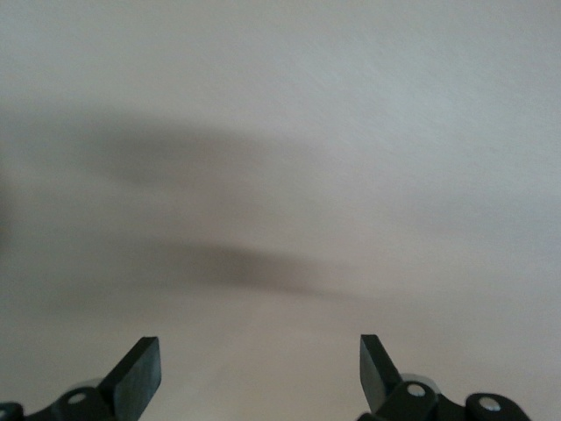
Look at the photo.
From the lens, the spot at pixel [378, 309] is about 0.258 metres away.
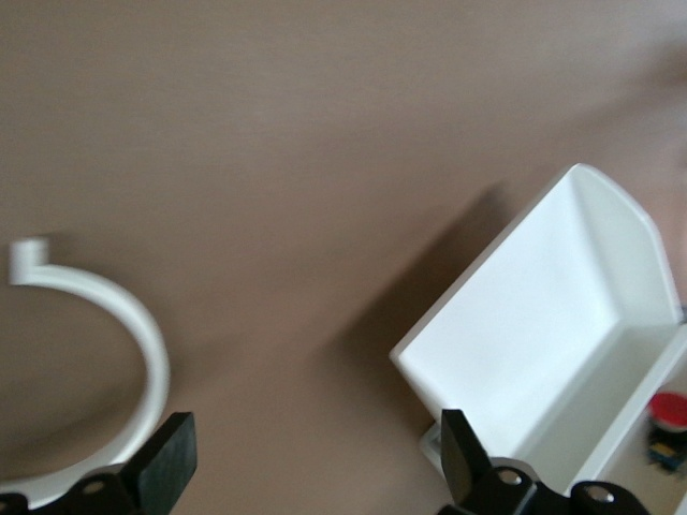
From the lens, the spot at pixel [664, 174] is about 0.617 metres away.
